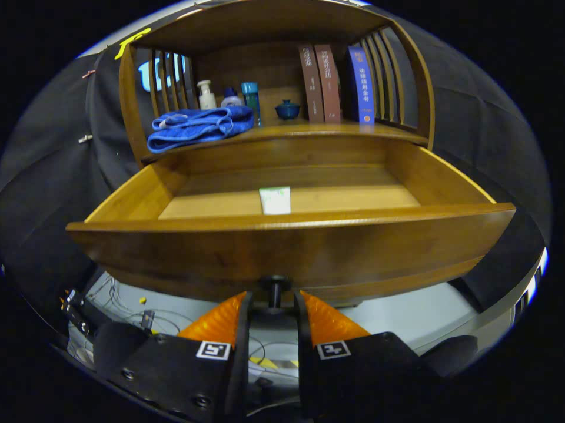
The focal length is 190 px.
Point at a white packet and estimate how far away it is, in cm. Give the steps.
Position in the image: (275, 200)
Endpoints: (261, 202), (290, 200)
Size in the image = √((290 − 261)² + (202 − 200)²) = 29 px
Physical size ≈ 4.6 cm
Distance = focal length × physical size / size in the image = 190 × 4.6 / 29 = 30.1 cm
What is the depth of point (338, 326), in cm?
8.6
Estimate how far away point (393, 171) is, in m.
0.351
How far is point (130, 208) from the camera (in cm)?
24.3
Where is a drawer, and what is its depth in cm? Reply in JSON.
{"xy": [288, 247], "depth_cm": 11.3}
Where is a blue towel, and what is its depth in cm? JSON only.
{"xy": [200, 126], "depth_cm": 26.1}
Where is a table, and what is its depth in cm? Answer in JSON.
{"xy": [306, 132], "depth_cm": 25.3}
